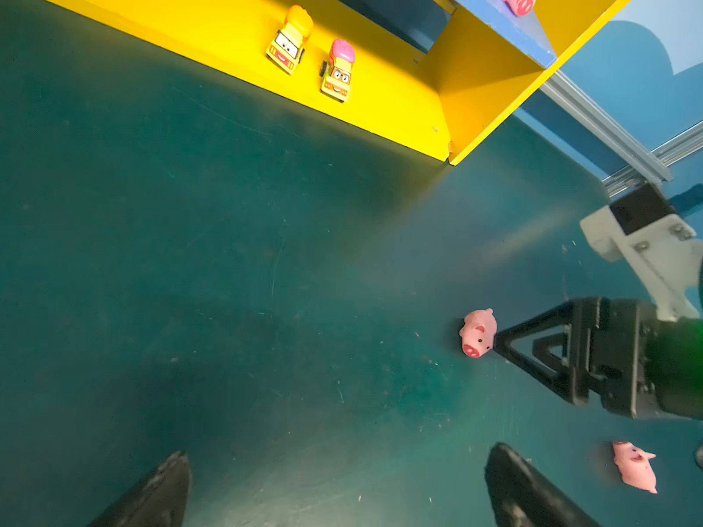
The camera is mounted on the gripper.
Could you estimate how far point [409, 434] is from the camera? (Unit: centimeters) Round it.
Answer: About 23cm
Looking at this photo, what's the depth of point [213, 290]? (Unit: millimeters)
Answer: About 196mm
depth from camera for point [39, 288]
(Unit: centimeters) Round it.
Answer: About 15cm
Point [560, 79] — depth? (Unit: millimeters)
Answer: About 555mm
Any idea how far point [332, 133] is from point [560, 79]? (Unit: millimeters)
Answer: About 472mm
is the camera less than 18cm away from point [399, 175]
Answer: No
